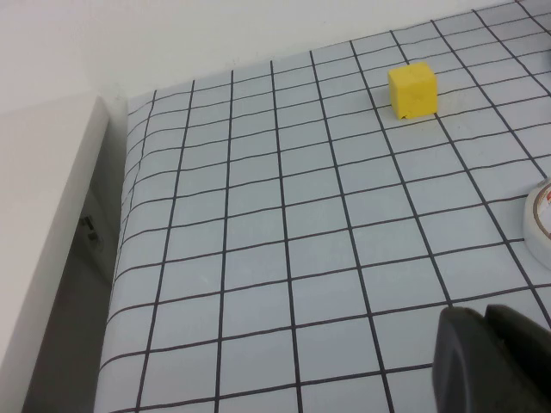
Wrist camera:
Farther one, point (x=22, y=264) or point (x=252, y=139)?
point (x=252, y=139)
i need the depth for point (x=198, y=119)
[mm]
564 mm
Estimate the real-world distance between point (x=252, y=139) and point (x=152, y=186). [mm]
105 mm
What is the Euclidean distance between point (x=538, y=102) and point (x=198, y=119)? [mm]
328 mm
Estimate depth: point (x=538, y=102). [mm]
451 mm
